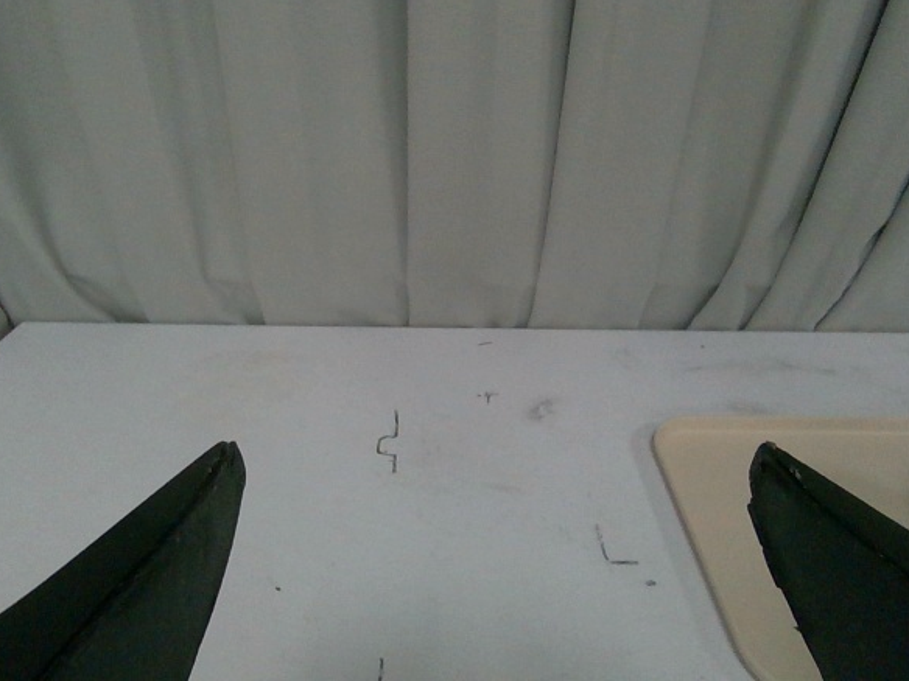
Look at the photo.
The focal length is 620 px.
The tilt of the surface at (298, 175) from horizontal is 81°.
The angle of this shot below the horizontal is 32°.
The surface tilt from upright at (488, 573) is 90°.
